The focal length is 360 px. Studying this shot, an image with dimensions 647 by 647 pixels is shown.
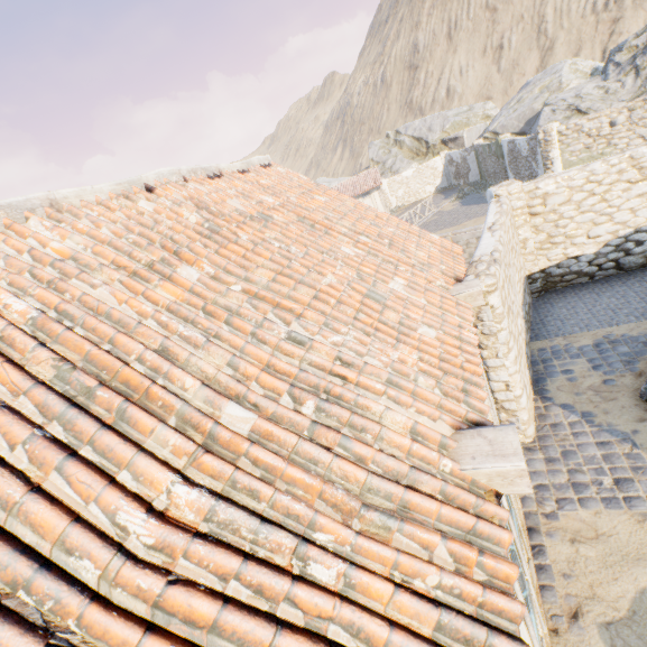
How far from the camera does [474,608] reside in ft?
5.58

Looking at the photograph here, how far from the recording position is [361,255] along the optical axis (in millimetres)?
4837

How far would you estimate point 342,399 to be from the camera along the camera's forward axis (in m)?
2.56

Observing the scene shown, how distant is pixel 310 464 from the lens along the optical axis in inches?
79.0

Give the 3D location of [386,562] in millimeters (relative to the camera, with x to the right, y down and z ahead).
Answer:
(298, 1144, 1704)

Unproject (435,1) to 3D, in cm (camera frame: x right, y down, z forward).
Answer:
(1919, -5537, 6369)

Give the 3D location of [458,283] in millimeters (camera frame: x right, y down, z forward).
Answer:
(1892, -566, 5152)

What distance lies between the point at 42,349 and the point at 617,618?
5.81m

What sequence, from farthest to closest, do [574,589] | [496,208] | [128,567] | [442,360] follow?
1. [496,208]
2. [574,589]
3. [442,360]
4. [128,567]

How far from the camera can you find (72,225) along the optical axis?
305 centimetres

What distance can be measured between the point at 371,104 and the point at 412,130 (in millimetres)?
39123

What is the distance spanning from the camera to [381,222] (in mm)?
6746

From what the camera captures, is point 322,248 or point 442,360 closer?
point 442,360

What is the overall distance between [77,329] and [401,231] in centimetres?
568

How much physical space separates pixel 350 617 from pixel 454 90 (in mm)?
65024

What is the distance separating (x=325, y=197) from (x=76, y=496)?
610 centimetres

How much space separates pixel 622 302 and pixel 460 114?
3495 cm

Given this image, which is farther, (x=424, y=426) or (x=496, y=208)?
(x=496, y=208)

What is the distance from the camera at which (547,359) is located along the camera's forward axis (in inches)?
309

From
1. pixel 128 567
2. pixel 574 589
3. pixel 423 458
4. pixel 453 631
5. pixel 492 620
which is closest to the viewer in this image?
pixel 128 567

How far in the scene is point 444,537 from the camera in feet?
6.18

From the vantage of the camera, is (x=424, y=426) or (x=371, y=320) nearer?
(x=424, y=426)

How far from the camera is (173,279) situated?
2936mm
